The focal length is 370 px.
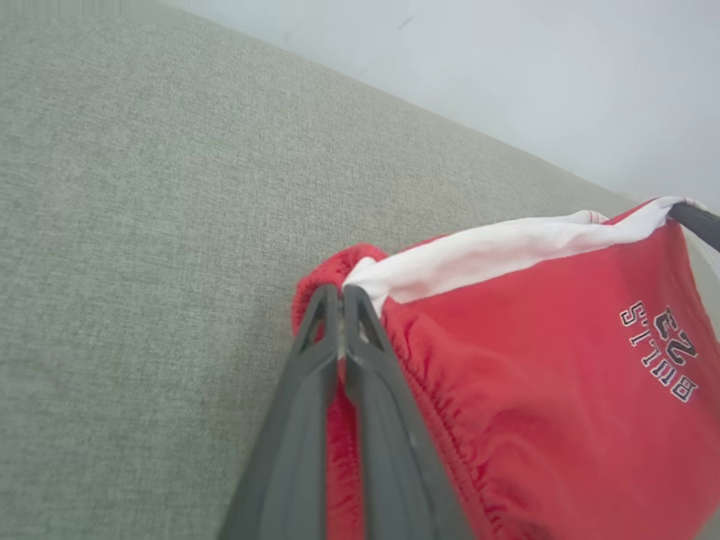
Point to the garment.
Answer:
(559, 375)

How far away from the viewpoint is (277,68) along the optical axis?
0.826 ft

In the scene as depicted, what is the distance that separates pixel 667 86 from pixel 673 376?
49.7 centimetres

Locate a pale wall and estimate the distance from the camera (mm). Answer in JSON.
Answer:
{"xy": [559, 83], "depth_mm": 518}

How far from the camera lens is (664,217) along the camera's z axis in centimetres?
27.9

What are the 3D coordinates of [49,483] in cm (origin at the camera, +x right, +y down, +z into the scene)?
(-8.9, 6.1, 9.1)

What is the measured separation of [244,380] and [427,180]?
0.619 feet

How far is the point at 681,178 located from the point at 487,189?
618 millimetres

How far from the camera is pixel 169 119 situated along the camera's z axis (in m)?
0.175

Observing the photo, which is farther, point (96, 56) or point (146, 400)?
point (96, 56)

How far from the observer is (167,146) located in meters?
0.166

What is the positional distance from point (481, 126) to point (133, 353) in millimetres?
568

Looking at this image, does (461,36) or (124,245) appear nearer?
(124,245)

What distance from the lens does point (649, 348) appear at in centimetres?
23.9

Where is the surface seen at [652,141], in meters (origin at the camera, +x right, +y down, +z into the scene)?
(0.462, -0.204, 0.611)

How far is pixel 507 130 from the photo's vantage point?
573 millimetres

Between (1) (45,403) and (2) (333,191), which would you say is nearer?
(1) (45,403)

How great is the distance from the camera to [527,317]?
0.657ft

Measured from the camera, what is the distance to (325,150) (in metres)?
0.223
